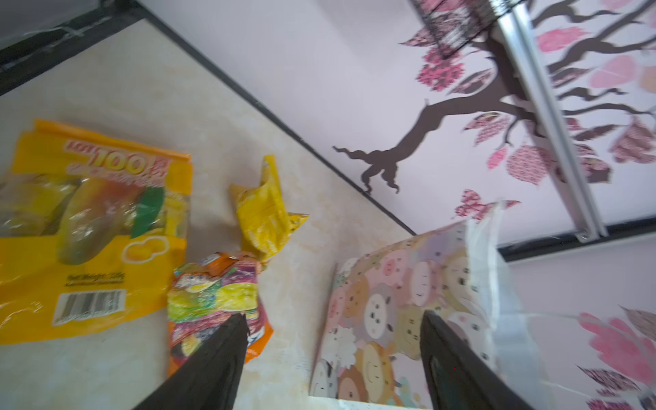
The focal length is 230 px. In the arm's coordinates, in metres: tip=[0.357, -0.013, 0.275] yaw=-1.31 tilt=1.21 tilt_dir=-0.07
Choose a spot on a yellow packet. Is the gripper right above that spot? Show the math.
Yellow packet: at (94, 194)
Going straight down, the gripper lands at: (172, 355)
Error right in the image ≈ -0.120 m
Error up in the image ≈ 0.113 m
Image right, in the arm's axes = (cos(yaw), sin(yaw)) = (cos(-1.31), sin(-1.31)) = (0.258, -0.966)
Image up, in the arm's axes = (-sin(yaw), cos(yaw)) = (0.966, 0.258)
Move = error right * image right + error up * image up = -0.120 * (0.258, -0.966) + 0.113 * (0.966, 0.258) = (0.078, 0.145) m
Goal = tip + move = (0.357, -0.013) + (0.078, 0.145) = (0.435, 0.132) m
Distance to move = sqrt(0.078^2 + 0.145^2) = 0.165 m
Lined up (within 0.02 m)? 0.165 >= 0.02, so no
